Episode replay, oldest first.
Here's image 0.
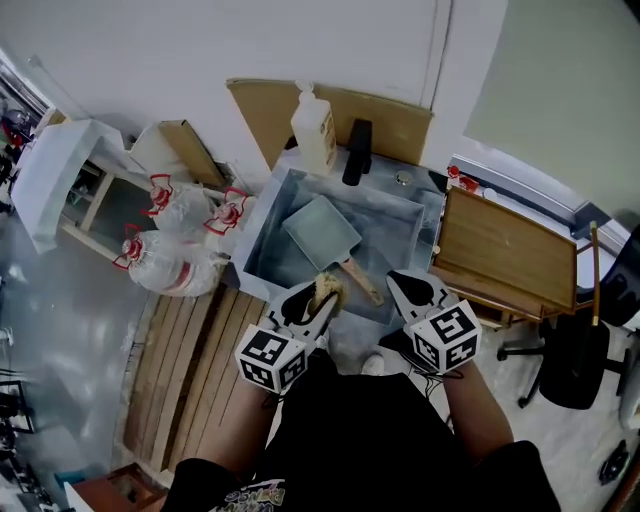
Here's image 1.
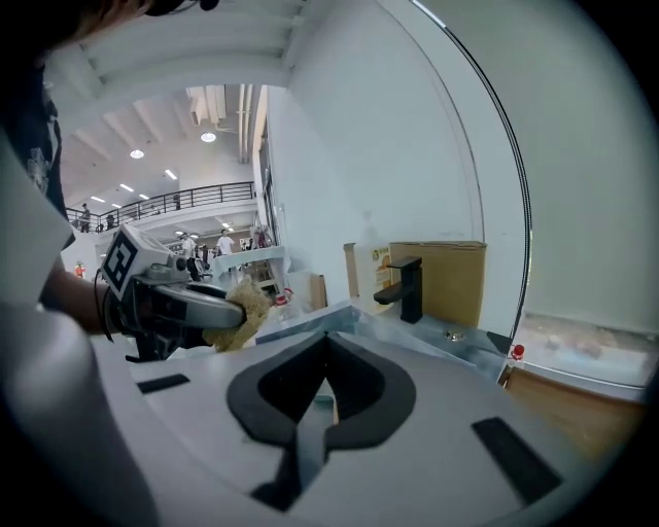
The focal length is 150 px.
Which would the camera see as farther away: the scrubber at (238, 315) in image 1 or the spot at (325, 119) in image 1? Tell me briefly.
The spot at (325, 119) in image 1 is further.
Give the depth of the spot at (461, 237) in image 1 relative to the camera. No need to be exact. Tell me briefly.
I'd estimate 33 cm.
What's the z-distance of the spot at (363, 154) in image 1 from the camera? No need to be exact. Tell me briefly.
That's 57 cm.
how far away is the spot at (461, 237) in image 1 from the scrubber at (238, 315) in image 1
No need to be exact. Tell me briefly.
Roughly 49 cm in a straight line.
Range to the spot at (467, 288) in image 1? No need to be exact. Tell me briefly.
Looks like 30 cm.
